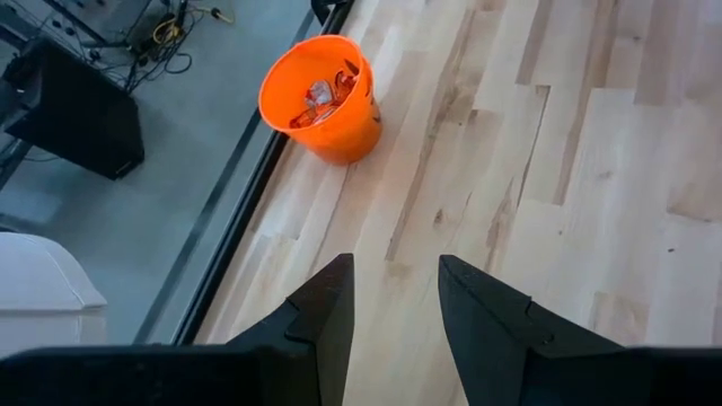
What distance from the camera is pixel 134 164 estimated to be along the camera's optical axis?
7.033ft

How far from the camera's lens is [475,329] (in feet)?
0.257

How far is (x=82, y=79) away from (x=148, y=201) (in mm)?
775

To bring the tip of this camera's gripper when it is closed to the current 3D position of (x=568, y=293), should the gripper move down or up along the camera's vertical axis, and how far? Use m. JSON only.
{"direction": "down", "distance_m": 0.067}

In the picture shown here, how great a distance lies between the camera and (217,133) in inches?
79.99

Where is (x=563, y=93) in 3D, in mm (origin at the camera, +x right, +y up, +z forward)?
(242, 138, 440)

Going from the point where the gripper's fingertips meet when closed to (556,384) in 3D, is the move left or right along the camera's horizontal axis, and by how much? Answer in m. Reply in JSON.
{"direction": "right", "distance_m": 0.018}

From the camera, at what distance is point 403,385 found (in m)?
0.384

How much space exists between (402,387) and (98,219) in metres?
2.390

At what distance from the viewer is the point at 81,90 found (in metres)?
1.968

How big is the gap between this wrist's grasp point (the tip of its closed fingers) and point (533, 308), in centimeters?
4.5

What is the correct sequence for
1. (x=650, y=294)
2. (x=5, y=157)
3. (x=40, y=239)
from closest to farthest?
1. (x=40, y=239)
2. (x=650, y=294)
3. (x=5, y=157)

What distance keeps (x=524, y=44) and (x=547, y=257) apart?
0.963ft

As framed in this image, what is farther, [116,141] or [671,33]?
[116,141]

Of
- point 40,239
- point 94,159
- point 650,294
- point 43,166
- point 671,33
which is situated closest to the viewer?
point 40,239

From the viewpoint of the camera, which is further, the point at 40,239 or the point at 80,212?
the point at 80,212

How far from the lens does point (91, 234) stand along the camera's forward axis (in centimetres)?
211.7

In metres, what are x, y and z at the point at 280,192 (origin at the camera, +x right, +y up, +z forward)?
(-0.126, 0.021, 0.552)

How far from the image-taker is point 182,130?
2.164 meters

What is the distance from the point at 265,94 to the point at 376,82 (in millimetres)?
177

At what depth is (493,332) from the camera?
0.070 metres

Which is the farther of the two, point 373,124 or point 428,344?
point 373,124

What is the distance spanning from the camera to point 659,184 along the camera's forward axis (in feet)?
1.193

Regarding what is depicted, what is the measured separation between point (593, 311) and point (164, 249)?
6.400ft

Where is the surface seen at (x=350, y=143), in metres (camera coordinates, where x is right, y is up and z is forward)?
(-0.018, 0.081, 0.476)

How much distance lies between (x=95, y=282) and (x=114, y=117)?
0.938 metres

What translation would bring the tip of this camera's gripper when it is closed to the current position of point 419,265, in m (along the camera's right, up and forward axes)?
(0.054, -0.050, 0.317)
